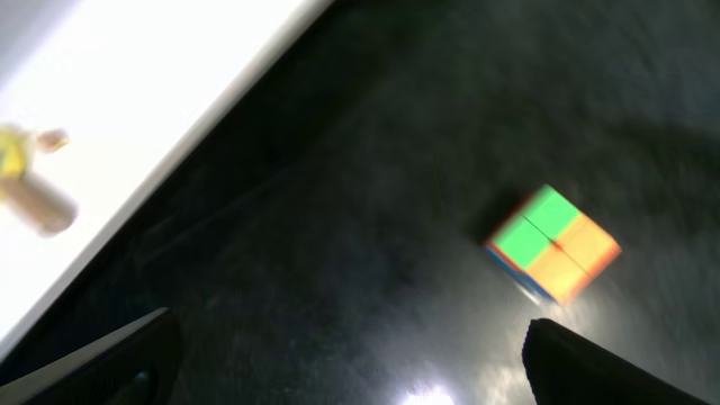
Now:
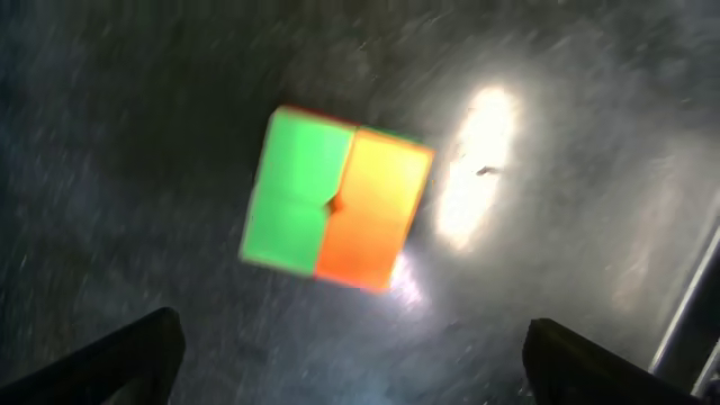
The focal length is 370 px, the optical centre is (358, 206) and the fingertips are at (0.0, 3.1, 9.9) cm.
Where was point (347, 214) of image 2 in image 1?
[561, 252]
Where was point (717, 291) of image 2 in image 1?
out of view
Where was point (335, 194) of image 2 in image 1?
[558, 238]
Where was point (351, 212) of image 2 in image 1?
[564, 253]
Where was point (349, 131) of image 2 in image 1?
[577, 211]
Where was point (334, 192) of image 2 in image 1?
[558, 236]
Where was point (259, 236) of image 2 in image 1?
[505, 235]
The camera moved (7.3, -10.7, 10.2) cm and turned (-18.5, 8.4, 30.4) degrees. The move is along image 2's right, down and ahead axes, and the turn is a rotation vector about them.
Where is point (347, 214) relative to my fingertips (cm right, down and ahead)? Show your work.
In image 1: (561, 252)
Lens distortion: small
With the camera's turn undone = (561, 252) rotated by (18.5, -8.4, -30.4) degrees = (470, 42)
Disparity in y = 42 - 214 = -172 px
Pixels from centre = 42 - 206 = -164 px
Depth = (focal length * move down - pixels from centre * move ahead) / disparity = (370 * (-10.7) - (-164) * 10.2) / (-172) = (-3959 - (-1672.8)) / (-172) = -2286.2 / (-172) = 13.3 cm
Right of the camera = (x - centre x) * depth / focal length = (347 - 358) * 13.3 / 370 = -0.4 cm
Down from the camera = (y - centre y) * depth / focal length = (214 - 206) * 13.3 / 370 = 0.3 cm
From the fingertips = (right, down, depth) - fingertips = (-0.4, 0.3, 13.3) - (0.0, 3.1, 9.9) = (-0.4, -2.8, 3.4) cm
Would the fingertips close on that exact spot? no
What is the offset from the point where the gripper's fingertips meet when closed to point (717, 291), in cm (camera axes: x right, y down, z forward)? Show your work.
In image 1: out of view, so can't triangulate
Depth ~ 16.9 cm
Right of the camera ~ 16.5 cm
Down from the camera ~ 4.0 cm
From the fingertips = (right, down, depth) - fingertips = (16.5, 4.0, 16.9) - (0.0, 3.1, 9.9) = (16.5, 0.9, 7.0) cm
Would the fingertips close on that exact spot? no
